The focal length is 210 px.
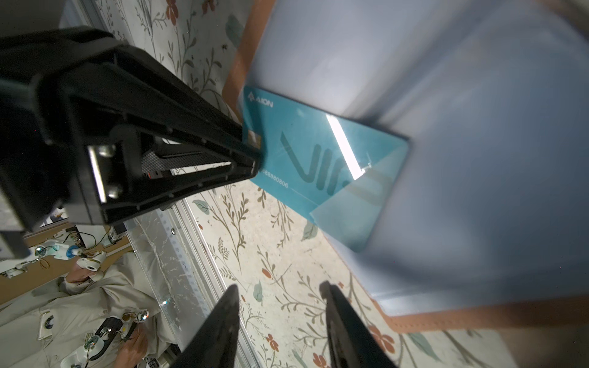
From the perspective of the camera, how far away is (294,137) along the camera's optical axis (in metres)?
0.105

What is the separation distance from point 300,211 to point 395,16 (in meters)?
0.090

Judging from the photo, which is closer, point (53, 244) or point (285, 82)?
point (285, 82)

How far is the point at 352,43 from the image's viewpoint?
0.244 feet

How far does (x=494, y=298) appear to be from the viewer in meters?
0.075

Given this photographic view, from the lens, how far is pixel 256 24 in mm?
106

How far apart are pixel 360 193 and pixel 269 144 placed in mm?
58

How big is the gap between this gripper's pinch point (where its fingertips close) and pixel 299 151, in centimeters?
6.6

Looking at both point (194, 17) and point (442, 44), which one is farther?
point (194, 17)

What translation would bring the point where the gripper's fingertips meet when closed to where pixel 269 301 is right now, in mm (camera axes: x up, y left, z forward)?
(-53, 15, 93)

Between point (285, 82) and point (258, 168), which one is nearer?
point (285, 82)

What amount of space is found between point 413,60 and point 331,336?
10.7 cm

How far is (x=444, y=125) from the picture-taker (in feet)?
0.216

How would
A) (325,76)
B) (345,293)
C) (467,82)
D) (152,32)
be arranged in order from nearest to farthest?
(467,82) < (325,76) < (345,293) < (152,32)

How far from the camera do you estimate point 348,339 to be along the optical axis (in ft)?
0.213

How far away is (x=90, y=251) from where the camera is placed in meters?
0.762

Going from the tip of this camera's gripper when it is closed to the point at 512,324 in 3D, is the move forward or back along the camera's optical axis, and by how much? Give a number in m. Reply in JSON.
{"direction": "back", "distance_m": 0.021}

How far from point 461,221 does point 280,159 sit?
0.274 ft

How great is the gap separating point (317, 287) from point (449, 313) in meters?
0.074

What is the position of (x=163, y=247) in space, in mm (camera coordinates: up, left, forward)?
(-114, 223, 378)

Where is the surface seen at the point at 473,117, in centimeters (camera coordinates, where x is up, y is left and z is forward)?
(1.7, -5.6, 6.1)

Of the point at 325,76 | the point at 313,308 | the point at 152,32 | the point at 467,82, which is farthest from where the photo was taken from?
the point at 152,32

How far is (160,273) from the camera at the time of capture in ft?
1.524

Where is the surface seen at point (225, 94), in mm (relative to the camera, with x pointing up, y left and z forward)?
(55, 41, 140)

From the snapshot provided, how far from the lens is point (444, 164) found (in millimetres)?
69

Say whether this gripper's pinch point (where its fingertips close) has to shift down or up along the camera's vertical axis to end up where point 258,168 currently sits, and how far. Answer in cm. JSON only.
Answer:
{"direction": "up", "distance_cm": 5.7}

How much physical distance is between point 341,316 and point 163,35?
219 mm
